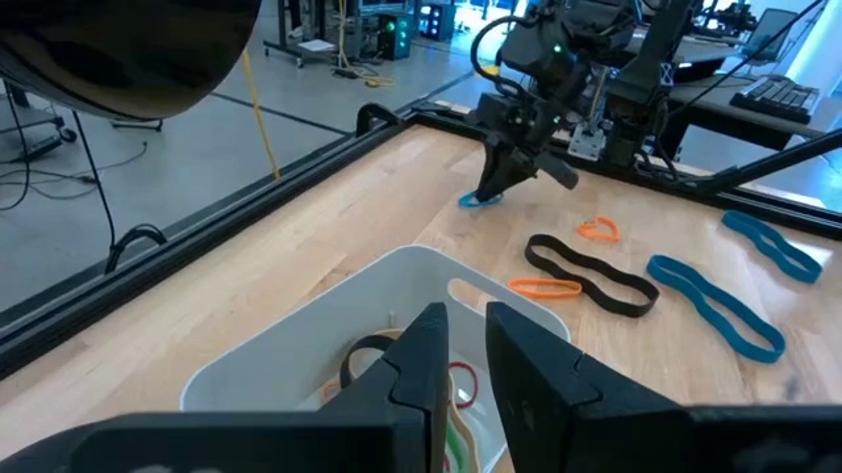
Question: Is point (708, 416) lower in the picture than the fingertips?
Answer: Yes.

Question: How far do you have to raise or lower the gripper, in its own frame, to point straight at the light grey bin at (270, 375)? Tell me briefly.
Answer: Shift 0.105 m down.

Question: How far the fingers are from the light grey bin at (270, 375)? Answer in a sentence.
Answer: Measured from the fingertips, the light grey bin is 0.185 m away.

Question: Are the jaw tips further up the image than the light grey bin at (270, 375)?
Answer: Yes.

